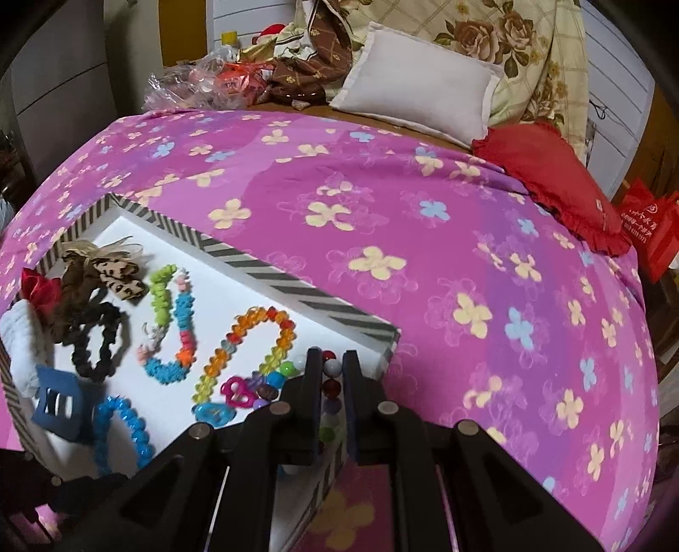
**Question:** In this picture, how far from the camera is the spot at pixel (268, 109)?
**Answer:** 564 millimeters

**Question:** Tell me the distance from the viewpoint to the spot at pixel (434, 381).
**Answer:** 153 millimeters

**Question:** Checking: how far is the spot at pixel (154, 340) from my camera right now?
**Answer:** 147 millimeters

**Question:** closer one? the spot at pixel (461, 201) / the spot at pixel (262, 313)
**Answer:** The spot at pixel (262, 313)

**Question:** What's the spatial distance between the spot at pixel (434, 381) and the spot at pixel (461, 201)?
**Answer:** 231 millimeters

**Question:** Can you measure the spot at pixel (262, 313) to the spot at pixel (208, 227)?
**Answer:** 116 millimeters

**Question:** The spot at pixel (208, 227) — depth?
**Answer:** 223 millimeters

